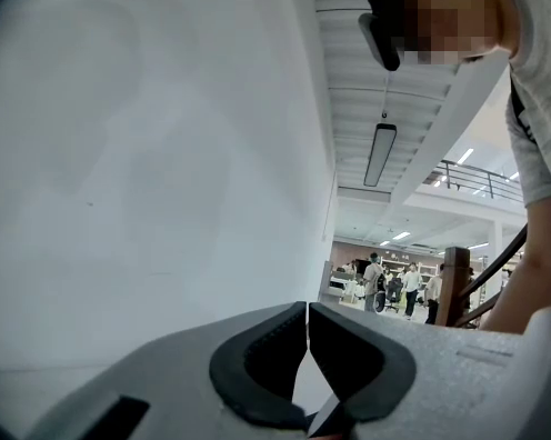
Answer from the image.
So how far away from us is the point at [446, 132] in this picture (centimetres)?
99.9 cm
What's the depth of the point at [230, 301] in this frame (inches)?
19.7 in
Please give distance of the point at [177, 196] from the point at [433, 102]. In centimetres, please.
199.3 cm
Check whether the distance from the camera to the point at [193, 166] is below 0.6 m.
Yes
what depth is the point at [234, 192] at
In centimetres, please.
46.0 cm
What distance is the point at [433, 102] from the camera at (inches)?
36.3 in
